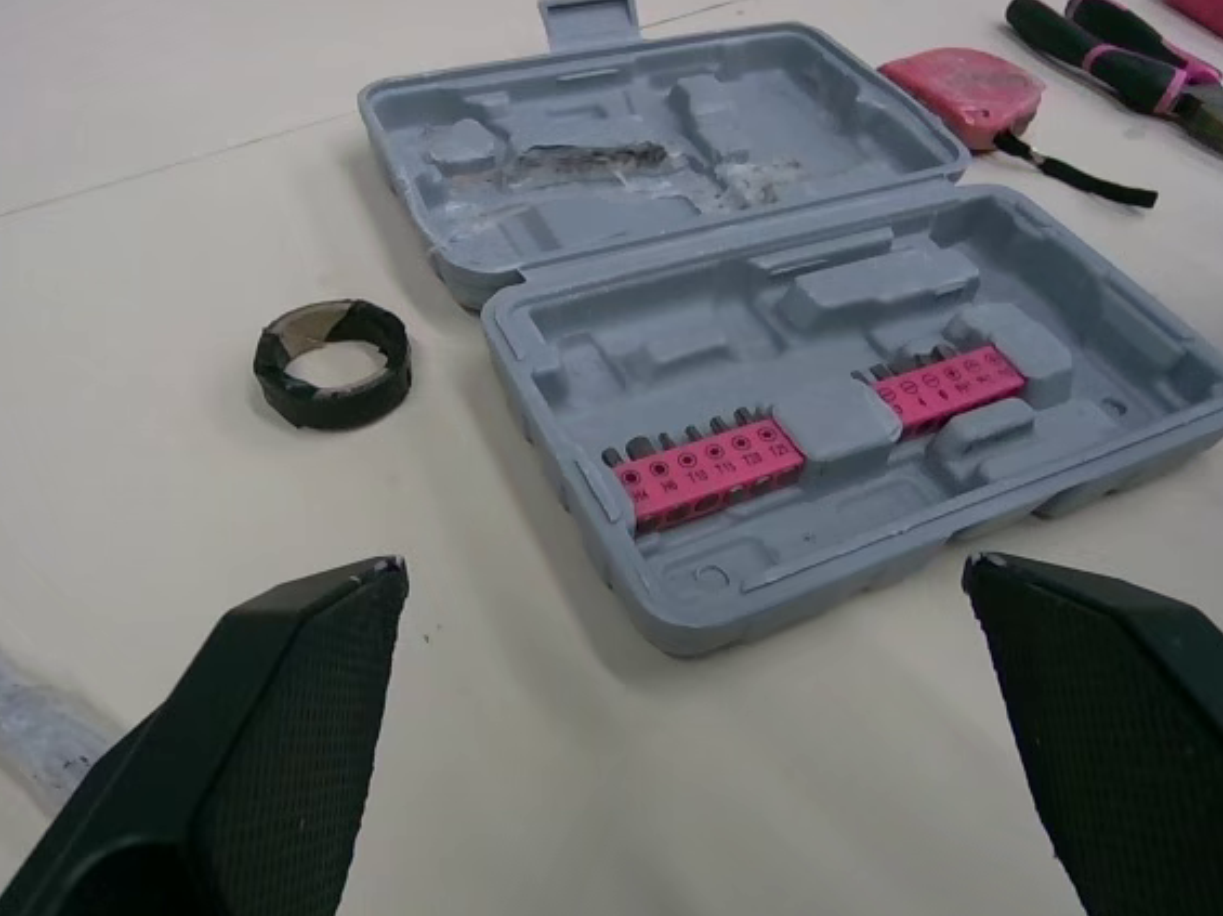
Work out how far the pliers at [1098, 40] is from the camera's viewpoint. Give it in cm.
40.6 cm.

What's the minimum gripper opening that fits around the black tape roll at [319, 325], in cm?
4.1 cm.

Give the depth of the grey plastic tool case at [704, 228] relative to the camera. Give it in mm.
268 mm.

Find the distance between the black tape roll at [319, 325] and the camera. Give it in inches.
10.0 in.

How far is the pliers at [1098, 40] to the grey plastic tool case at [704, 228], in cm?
28.4 cm.

